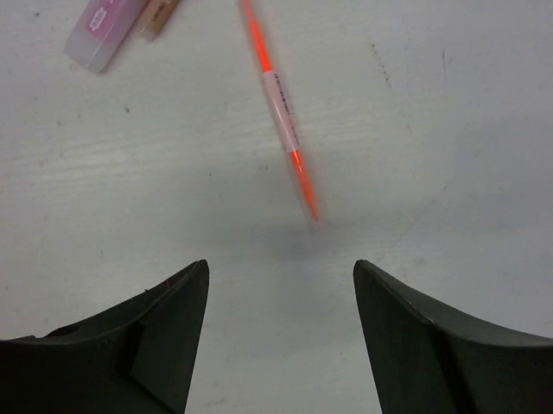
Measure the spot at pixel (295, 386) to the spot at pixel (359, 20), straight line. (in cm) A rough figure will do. About 24 centimeters.
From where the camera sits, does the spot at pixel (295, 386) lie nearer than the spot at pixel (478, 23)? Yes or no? No.
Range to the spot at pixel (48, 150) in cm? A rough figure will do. About 21 centimeters.
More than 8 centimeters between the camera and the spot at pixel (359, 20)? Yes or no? Yes.
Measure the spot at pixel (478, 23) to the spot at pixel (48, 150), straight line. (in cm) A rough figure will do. About 27 centimeters.
